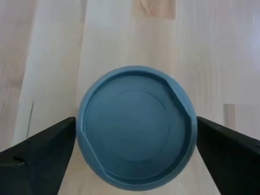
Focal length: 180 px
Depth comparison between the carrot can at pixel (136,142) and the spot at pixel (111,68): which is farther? the spot at pixel (111,68)
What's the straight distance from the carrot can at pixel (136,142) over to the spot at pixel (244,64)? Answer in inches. 5.4 inches
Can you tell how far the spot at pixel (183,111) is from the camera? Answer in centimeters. 9.4 centimeters
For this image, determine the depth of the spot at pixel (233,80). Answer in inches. 6.4 inches
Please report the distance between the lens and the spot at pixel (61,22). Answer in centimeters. 15.4 centimeters
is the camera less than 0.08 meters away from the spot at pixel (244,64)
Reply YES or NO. NO
